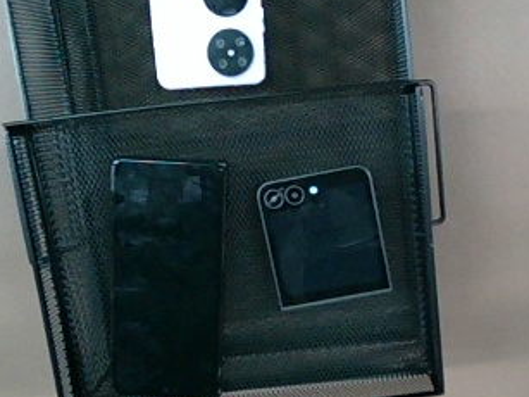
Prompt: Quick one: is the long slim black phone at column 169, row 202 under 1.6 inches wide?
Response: No.

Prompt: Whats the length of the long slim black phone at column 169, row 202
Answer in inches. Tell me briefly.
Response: 6.0 inches or so.

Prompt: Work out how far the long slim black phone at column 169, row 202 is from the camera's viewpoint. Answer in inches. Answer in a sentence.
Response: That's 16.2 inches.

